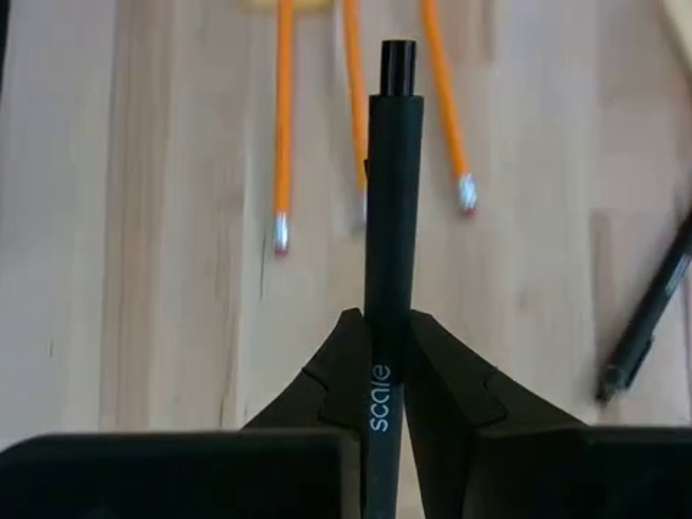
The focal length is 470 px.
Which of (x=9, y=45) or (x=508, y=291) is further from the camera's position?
(x=9, y=45)

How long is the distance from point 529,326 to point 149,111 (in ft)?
0.749

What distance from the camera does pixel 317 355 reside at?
82 millimetres

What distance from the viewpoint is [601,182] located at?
9.32 inches

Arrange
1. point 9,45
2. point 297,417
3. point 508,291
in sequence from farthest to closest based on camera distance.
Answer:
point 9,45 > point 508,291 > point 297,417

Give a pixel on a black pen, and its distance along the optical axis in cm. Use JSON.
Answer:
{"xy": [391, 203], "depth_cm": 9.0}

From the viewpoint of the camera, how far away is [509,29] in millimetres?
249

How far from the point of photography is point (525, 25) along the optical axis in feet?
0.815

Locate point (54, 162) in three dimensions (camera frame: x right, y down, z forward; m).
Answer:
(-0.157, -0.053, 0.252)

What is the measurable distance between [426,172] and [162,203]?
0.456 ft

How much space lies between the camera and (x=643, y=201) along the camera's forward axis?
0.769 ft

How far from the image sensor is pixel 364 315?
0.328ft

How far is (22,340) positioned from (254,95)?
176 millimetres

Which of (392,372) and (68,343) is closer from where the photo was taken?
(392,372)

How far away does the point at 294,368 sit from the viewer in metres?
0.234

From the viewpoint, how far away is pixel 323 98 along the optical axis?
249 mm

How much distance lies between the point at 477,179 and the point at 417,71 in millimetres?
66

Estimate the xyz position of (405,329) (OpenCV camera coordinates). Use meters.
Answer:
(0.013, 0.015, 0.100)
